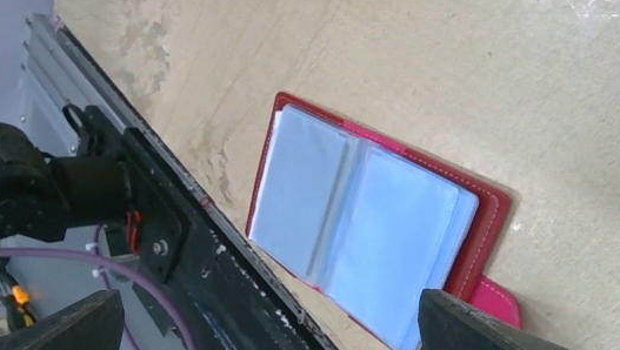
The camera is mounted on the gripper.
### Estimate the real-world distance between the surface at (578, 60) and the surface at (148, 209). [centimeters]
33.6 centimeters

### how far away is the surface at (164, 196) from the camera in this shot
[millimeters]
417 millimeters

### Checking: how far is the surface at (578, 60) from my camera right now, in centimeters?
21.0 centimeters

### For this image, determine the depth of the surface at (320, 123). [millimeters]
294 millimeters

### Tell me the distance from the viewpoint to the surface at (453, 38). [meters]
0.245 meters

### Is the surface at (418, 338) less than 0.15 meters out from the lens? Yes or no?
No

